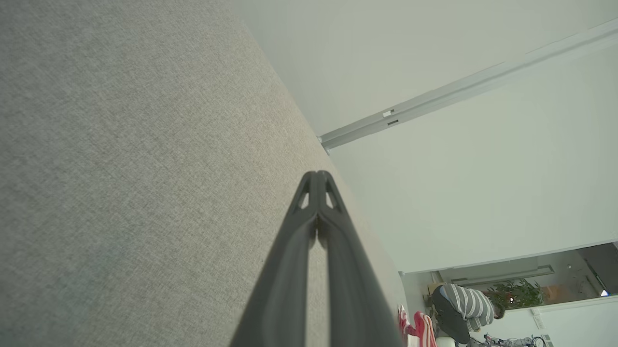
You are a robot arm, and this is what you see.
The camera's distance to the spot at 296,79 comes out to 67.5cm.
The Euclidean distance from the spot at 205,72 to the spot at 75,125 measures 13.2cm.
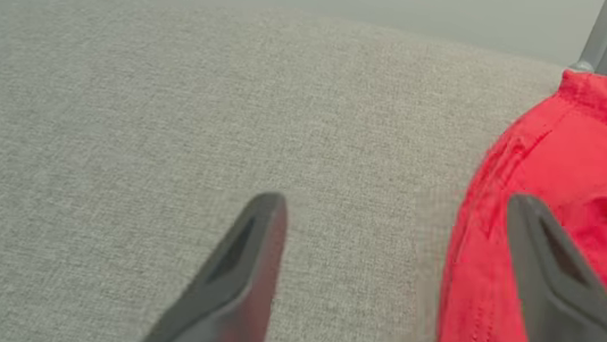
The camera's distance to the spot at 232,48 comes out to 36.2cm.
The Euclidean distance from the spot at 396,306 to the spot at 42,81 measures 22.4cm.
